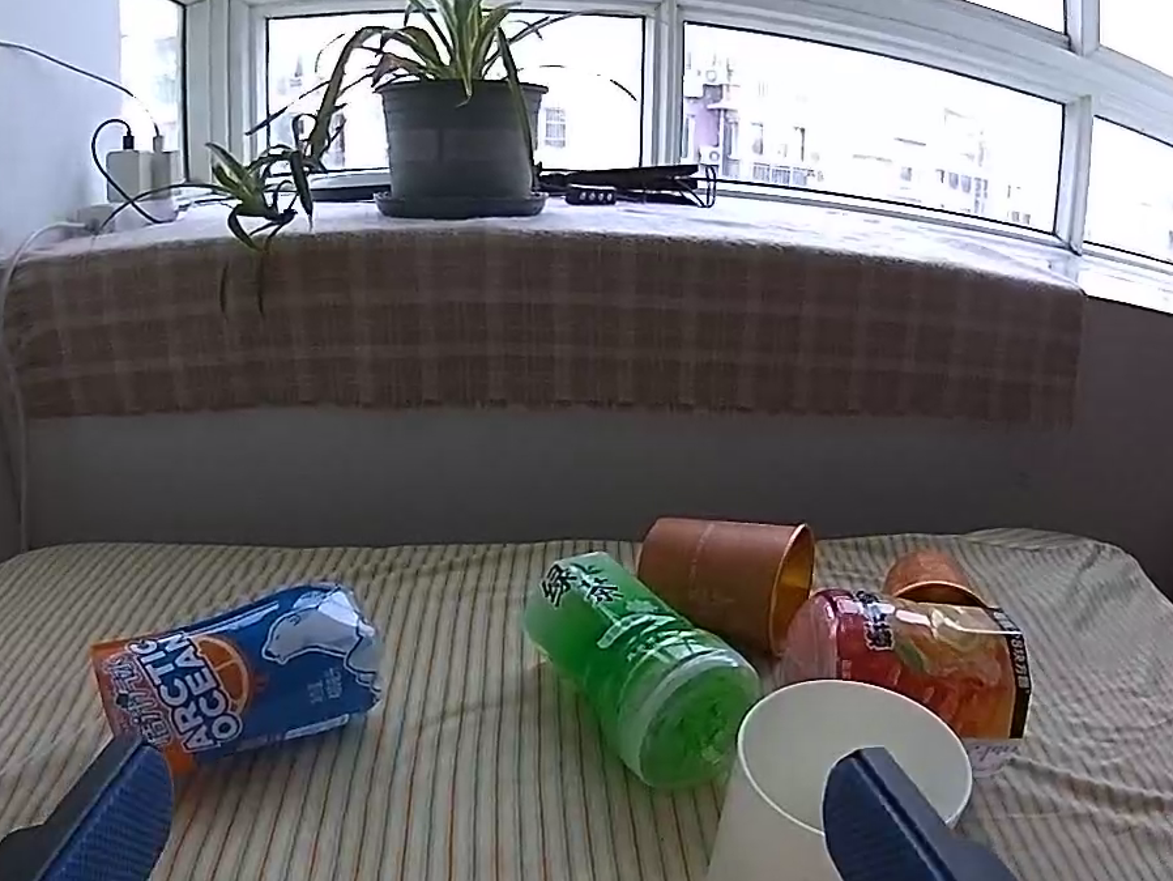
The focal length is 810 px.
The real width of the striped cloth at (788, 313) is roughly 14 cm.
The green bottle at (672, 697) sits 30 cm from the camera.
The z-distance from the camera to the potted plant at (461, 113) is 58 cm.
